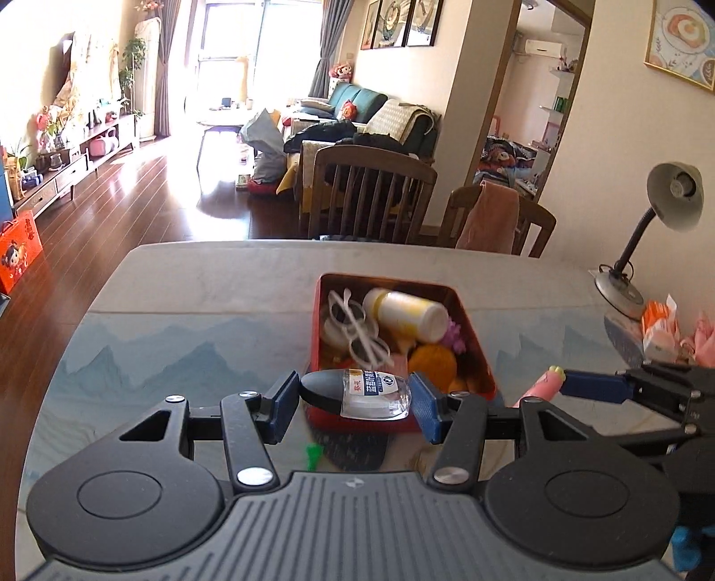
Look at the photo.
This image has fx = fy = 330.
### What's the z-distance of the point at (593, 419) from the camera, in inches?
14.0

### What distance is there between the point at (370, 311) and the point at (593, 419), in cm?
35.4

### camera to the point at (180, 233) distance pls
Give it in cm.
192.2

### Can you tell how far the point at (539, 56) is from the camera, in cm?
311.0

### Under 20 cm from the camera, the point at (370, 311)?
No.

